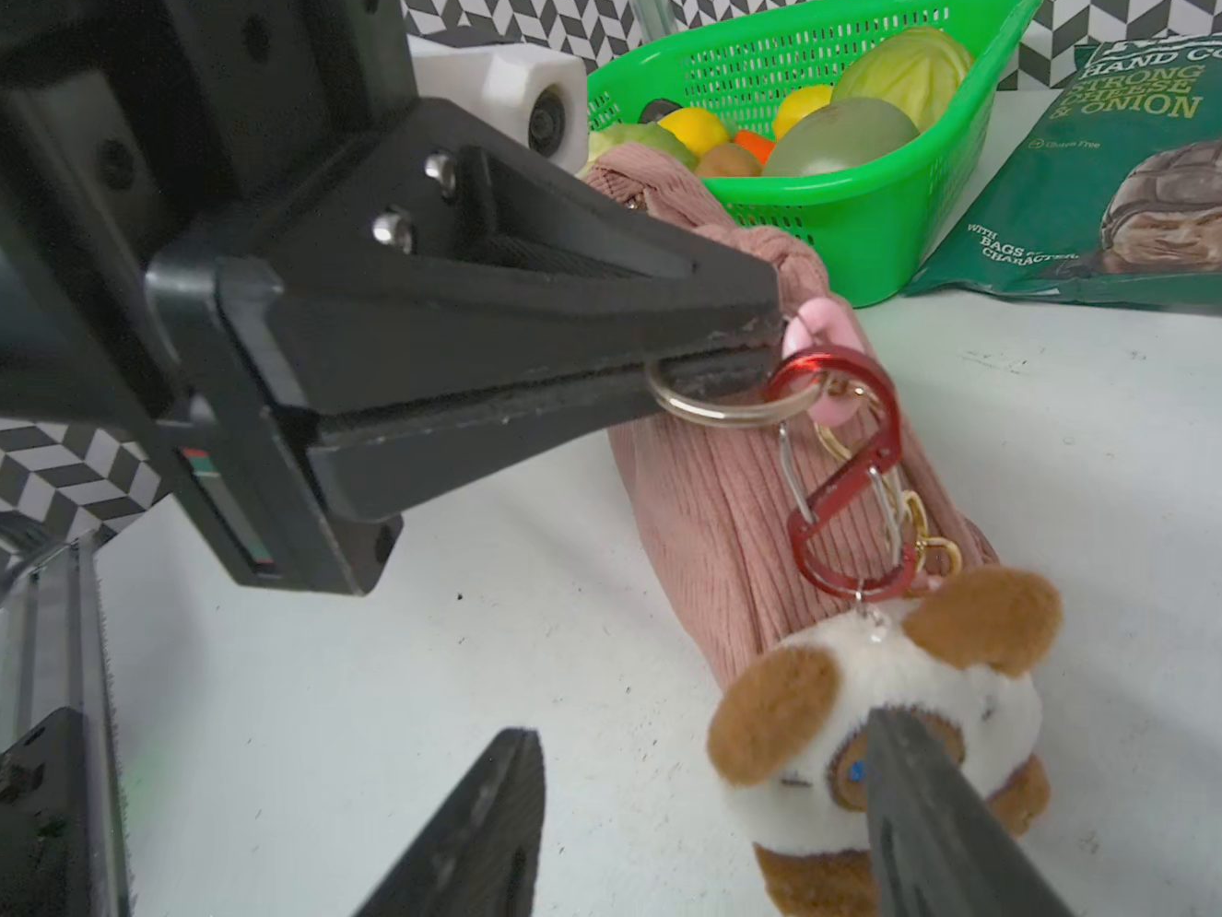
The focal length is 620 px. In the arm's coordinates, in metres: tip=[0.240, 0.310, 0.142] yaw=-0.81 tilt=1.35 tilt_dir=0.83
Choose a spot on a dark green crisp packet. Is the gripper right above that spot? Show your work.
Dark green crisp packet: pixel (1221, 173)
Spot straight below the gripper: (724, 799)
Error right in the picture ≈ 0.236 m
Error up in the picture ≈ 0.236 m
Picture right, in the arm's axes = (cos(yaw), sin(yaw)) = (cos(-0.81), sin(-0.81)) = (0.689, -0.724)
Picture up, in the arm's axes = (-sin(yaw), cos(yaw)) = (0.724, 0.689)
Move = error right × picture right + error up × picture up = 0.236 × (0.689, -0.724) + 0.236 × (0.724, 0.689) = (0.333, -0.008) m
Target = tip + move = (0.240, 0.310) + (0.333, -0.008) = (0.573, 0.302) m
Length of the move = √(0.333² + (-0.008)²) = 0.333 m
Lined up (within 0.02 m)? 0.333 ≥ 0.02, so no
